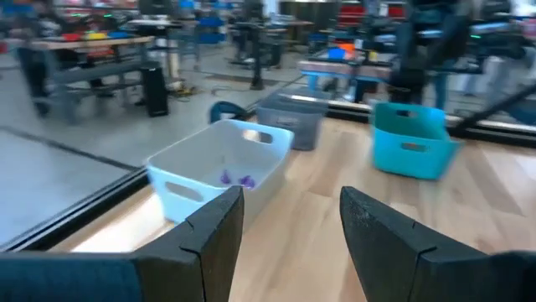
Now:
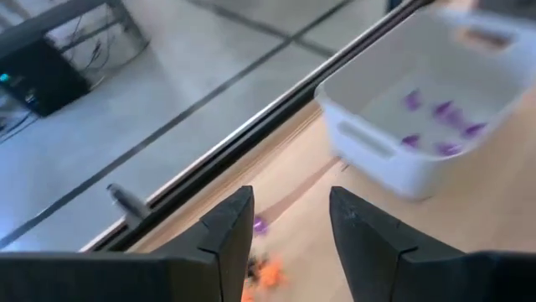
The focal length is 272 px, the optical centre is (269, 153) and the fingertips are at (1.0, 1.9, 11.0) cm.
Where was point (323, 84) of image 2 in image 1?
[151, 158]
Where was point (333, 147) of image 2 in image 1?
[165, 213]
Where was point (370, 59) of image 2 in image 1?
[190, 145]
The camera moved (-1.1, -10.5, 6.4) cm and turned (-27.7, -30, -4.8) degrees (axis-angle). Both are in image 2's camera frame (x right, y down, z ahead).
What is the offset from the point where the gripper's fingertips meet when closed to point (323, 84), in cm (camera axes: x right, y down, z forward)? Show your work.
In image 1: (151, 158)
Lens distortion: small
With the camera's turn undone = (151, 158) rotated by (27.7, 30, 4.8) degrees = (304, 14)
Shift in y = 14 - 84 = -70 px
Pixels from centre = 14 - 153 = -139 px
Depth = (focal length × move down - pixels from centre × move ahead) / shift = (272 × (-10.5) - (-139) × 6.4) / (-70) = (-2856 - (-889.6)) / (-70) = -1966.4 / (-70) = 28.1 cm
Right of the camera = (x - centre x) × depth / focal length = (323 - 269) × 28.1 / 272 = 5.6 cm
Down from the camera = (y - centre y) × depth / focal length = (84 - 153) × 28.1 / 272 = -7.1 cm
From the fingertips = (right, down, depth) - fingertips = (5.6, -7.1, 28.1) - (1.0, 1.9, 11.0) = (4.6, -9.0, 17.1) cm
If I closed now, would that point be between the fingertips? no
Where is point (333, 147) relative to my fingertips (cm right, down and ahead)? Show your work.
In image 1: (165, 213)
Lens distortion: small
With the camera's turn undone = (165, 213) rotated by (27.7, 30, 4.8) degrees = (316, 73)
Shift in y = 73 - 147 = -74 px
Pixels from centre = 73 - 153 = -80 px
Depth = (focal length × move down - pixels from centre × move ahead) / shift = (272 × (-10.5) - (-80) × 6.4) / (-74) = (-2856 - (-512)) / (-74) = -2344 / (-74) = 31.7 cm
Right of the camera = (x - centre x) × depth / focal length = (333 - 269) × 31.7 / 272 = 7.5 cm
Down from the camera = (y - centre y) × depth / focal length = (147 - 153) × 31.7 / 272 = -0.7 cm
From the fingertips = (right, down, depth) - fingertips = (7.5, -0.7, 31.7) - (1.0, 1.9, 11.0) = (6.5, -2.6, 20.7) cm
If I closed now, would that point be between the fingertips? no
